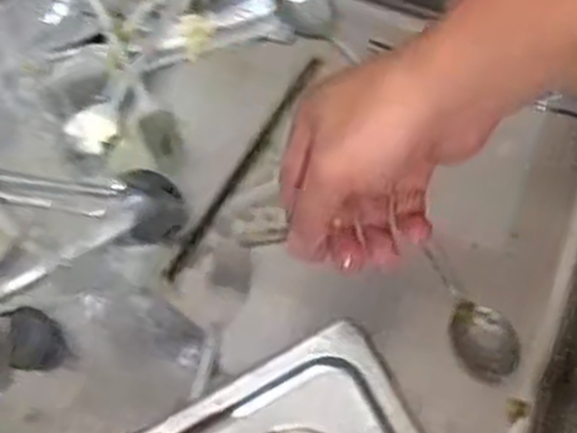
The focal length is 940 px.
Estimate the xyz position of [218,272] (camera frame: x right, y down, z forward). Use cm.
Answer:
(-4.8, 3.8, 64.1)

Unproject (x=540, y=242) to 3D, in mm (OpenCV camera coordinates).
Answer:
(175, 18, 652)

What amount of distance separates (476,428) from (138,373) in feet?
0.73

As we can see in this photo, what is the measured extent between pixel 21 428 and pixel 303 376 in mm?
187

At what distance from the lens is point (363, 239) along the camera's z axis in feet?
1.65

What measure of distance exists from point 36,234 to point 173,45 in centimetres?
16.7

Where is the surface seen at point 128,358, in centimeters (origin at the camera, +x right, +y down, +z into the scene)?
(-10.6, 9.4, 62.5)

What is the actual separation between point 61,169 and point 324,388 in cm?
24.1

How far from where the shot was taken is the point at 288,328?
634 mm

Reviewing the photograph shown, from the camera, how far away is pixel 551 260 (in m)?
0.65

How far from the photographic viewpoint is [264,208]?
65.3 centimetres

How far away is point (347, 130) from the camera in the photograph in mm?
432

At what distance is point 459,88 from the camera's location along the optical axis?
1.310 feet

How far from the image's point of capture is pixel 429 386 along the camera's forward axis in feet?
2.04

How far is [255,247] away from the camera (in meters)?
0.65

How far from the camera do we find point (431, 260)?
0.64 metres

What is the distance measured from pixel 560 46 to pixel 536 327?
304mm
